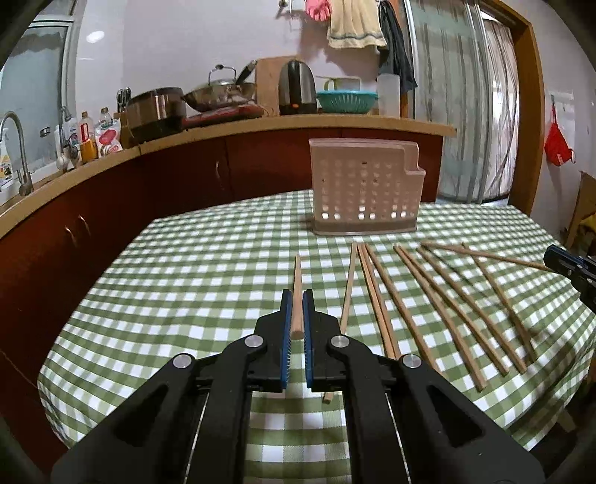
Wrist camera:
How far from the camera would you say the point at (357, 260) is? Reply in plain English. Around 30.6 centimetres.
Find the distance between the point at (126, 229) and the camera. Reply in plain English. I'd say 62.0 centimetres.
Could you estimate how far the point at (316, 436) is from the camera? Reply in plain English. It's roughly 12.0 centimetres from the lens.
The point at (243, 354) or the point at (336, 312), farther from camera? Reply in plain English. My answer is the point at (336, 312).
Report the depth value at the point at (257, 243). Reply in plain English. Roughly 35.6 centimetres.
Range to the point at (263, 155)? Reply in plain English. 67.7 centimetres, roughly.
